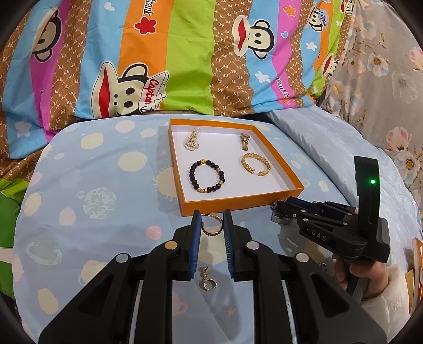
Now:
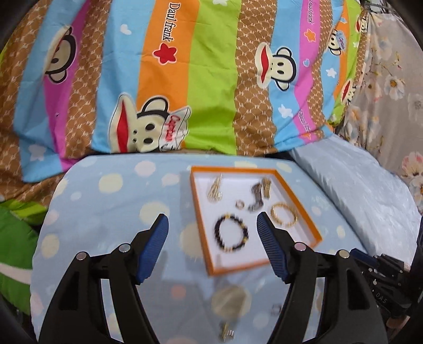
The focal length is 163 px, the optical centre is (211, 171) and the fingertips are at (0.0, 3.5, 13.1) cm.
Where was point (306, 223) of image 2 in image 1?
[286, 173]
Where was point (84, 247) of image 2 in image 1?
[65, 198]
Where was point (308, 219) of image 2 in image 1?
[288, 169]
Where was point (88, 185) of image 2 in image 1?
[71, 146]
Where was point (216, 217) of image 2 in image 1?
[191, 162]
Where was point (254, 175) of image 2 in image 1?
[231, 129]
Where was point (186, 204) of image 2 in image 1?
[163, 152]
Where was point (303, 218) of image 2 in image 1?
[282, 168]
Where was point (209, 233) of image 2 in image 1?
[183, 174]
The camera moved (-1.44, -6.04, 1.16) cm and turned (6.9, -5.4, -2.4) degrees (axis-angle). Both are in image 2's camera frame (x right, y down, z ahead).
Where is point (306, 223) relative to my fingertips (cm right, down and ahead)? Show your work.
In image 1: (286, 173)
Lens distortion: too large to triangulate
Estimated depth ≈ 26.5 cm
Right of the camera ≈ 18.4 cm
Down from the camera ≈ 9.9 cm
Offset = (right, down, depth) - fingertips = (18.4, 9.9, 26.5) - (0.0, 3.5, 13.1) = (18.4, 6.4, 13.4) cm
Between the fingers? no
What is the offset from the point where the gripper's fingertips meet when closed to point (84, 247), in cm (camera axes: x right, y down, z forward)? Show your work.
In image 1: (65, 198)
Lens distortion: too large to triangulate
Estimated depth ≈ 16.5 cm
Right of the camera ≈ -18.6 cm
Down from the camera ≈ 11.0 cm
Offset = (right, down, depth) - fingertips = (-18.6, 11.0, 16.5) - (0.0, 3.5, 13.1) = (-18.6, 7.5, 3.4) cm
Between the fingers? no
